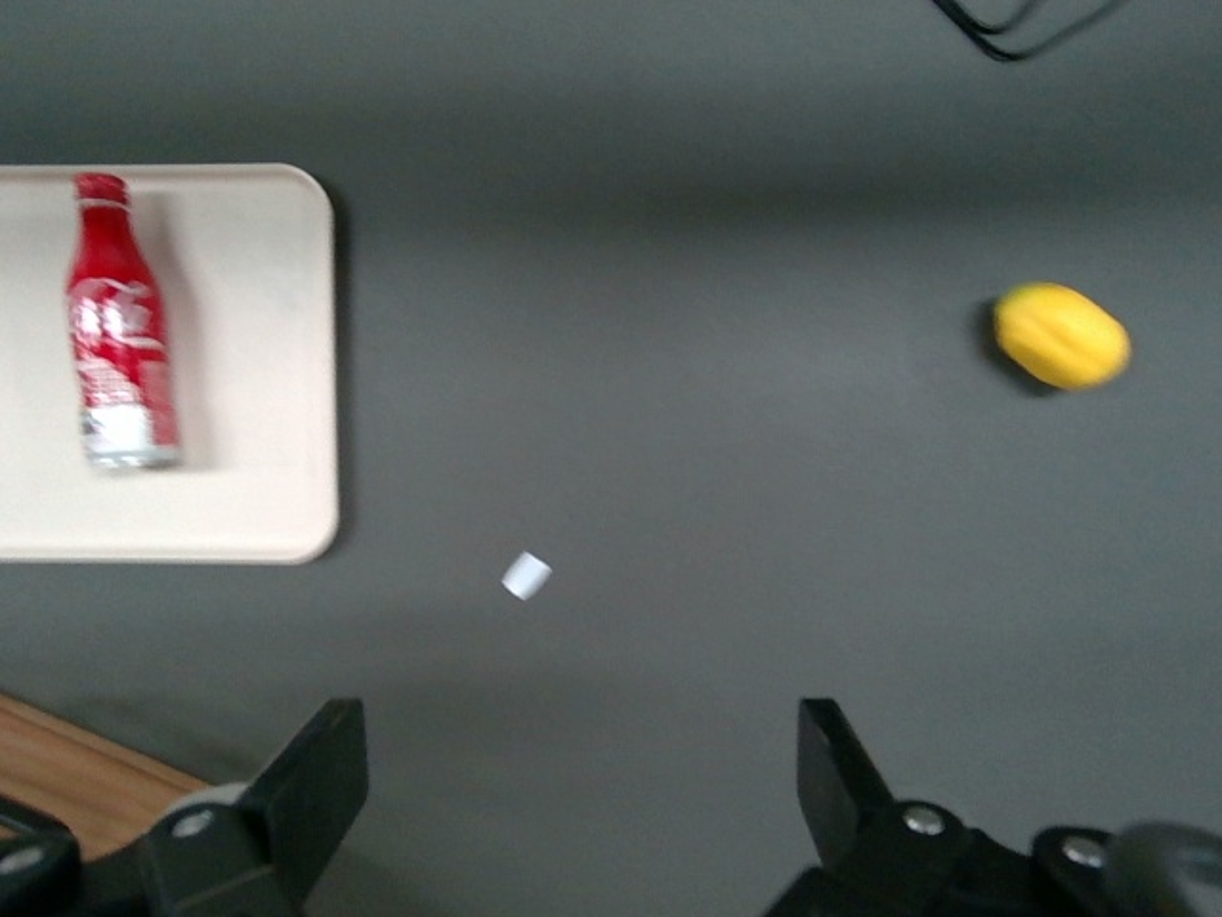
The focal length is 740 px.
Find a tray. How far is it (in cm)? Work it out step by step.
Pixel: (266, 381)
Endpoints: (169, 167), (169, 560)
Span in pixels = 560 - 167 = 393 px
Actual span ≈ 26.9 cm
Depth = focal length × actual span / span in pixels = 740 × 26.9 / 393 = 50.7 cm
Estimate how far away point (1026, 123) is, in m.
0.492
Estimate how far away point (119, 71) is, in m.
0.496
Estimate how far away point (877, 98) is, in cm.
49.3
